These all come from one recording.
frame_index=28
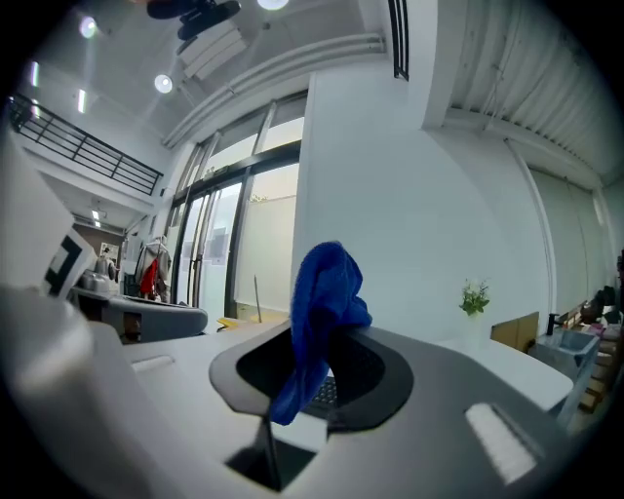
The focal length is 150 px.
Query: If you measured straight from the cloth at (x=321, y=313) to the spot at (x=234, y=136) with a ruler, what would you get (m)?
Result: I get 3.56 m.
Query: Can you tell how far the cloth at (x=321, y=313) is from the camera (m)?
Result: Close to 0.08 m.
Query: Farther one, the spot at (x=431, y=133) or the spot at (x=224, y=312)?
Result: The spot at (x=224, y=312) is further away.
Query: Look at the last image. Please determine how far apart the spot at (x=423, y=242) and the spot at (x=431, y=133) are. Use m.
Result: They're about 0.99 m apart.
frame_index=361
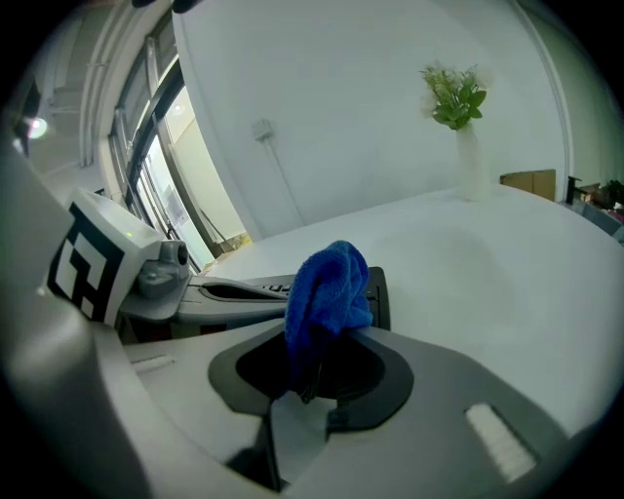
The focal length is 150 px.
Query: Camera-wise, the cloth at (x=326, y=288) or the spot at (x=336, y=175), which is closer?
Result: It's the cloth at (x=326, y=288).
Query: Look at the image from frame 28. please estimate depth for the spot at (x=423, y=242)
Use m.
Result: About 0.78 m.
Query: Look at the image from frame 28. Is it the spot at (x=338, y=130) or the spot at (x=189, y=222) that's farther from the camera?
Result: The spot at (x=189, y=222) is the more distant one.
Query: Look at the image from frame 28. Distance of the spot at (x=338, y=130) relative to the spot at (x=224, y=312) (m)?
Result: It's about 2.24 m.
